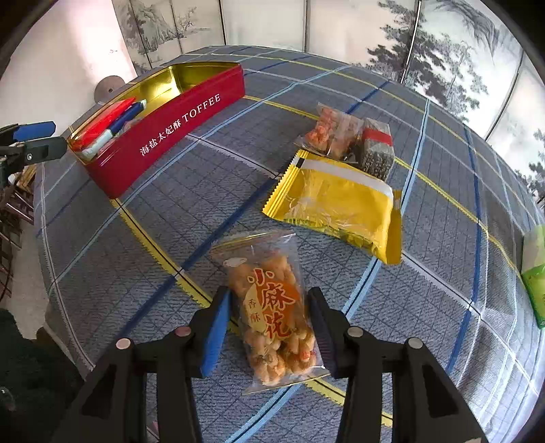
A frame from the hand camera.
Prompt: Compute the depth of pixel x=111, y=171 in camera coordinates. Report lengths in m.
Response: 0.148 metres.

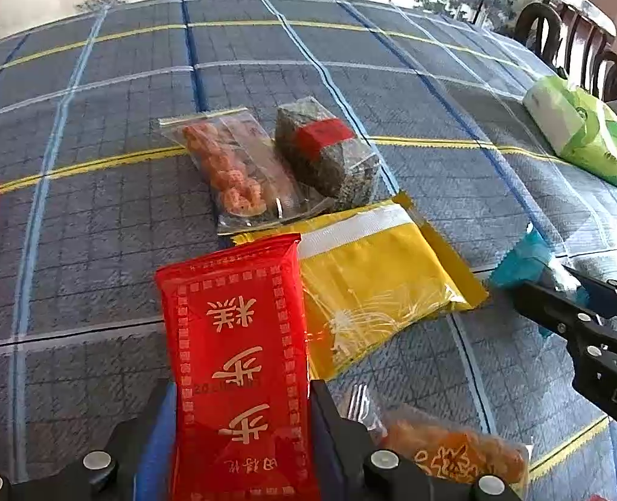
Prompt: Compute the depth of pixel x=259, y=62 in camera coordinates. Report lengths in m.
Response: 0.287 metres.

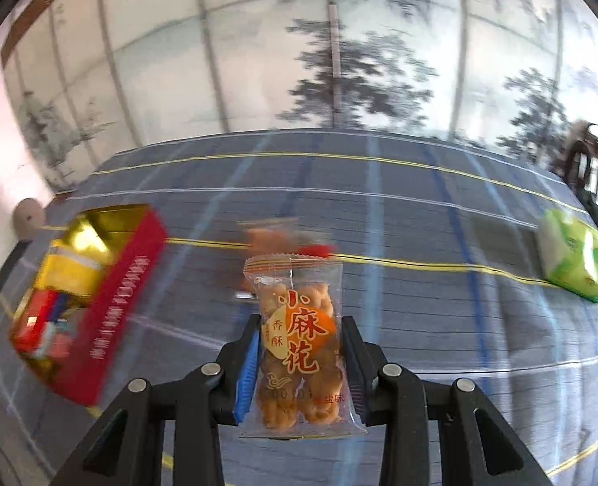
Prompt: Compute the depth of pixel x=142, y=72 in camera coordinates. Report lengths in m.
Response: 0.769 metres.

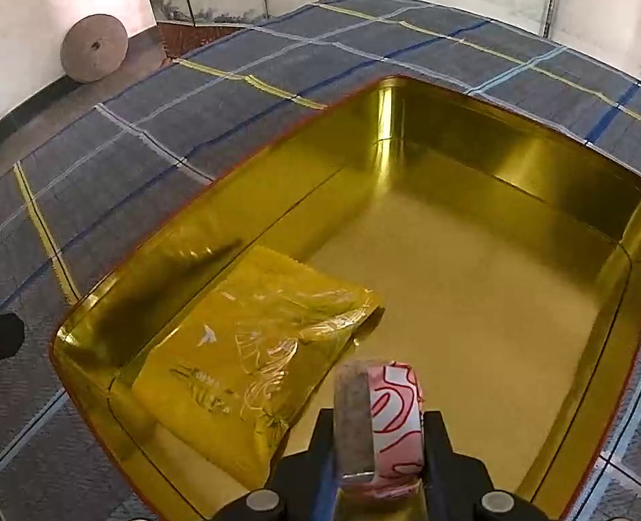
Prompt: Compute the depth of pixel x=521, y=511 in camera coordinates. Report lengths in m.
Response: 0.061 metres.

